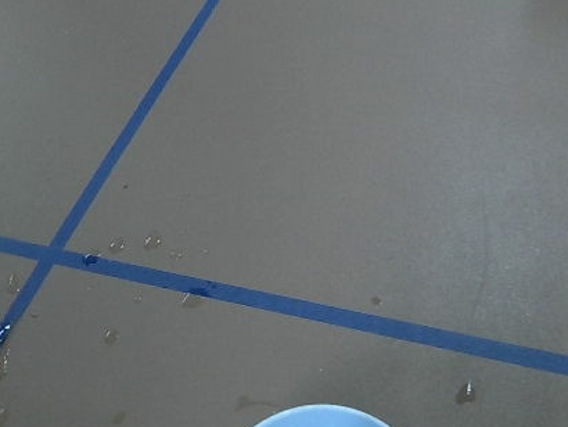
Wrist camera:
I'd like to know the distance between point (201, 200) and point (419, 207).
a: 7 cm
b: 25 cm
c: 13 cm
c
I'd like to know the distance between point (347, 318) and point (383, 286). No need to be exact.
3 cm
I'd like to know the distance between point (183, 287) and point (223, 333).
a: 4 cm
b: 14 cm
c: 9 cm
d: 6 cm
a
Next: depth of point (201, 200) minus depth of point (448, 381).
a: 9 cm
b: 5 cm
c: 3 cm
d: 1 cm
a
